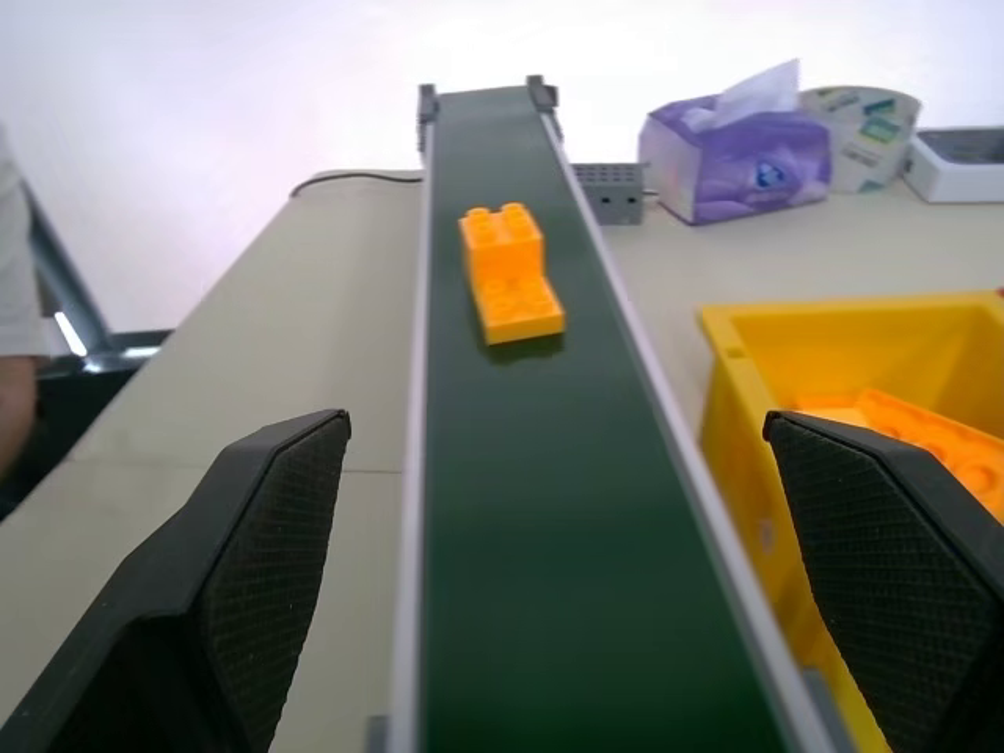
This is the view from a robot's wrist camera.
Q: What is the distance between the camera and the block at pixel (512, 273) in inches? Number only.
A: 10.3
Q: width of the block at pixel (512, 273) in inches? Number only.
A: 1.3
